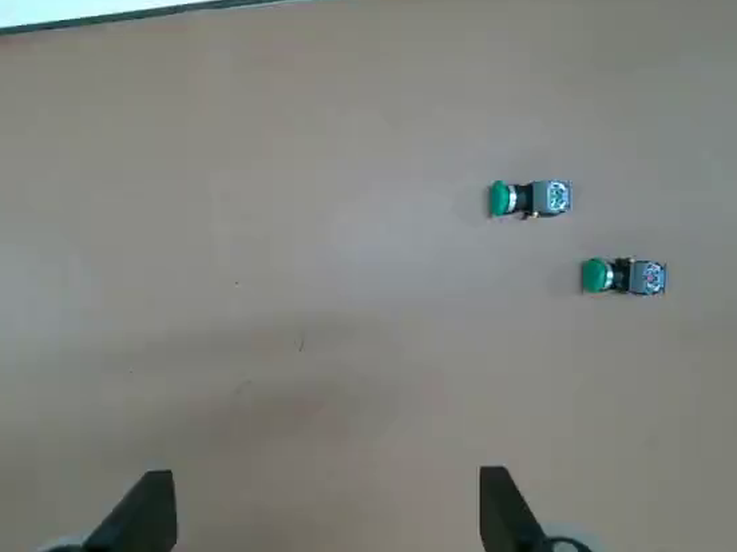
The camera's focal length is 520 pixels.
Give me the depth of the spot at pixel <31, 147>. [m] 0.561 m
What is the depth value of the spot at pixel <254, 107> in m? 0.564 m
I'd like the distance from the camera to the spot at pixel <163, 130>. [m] 0.563 m
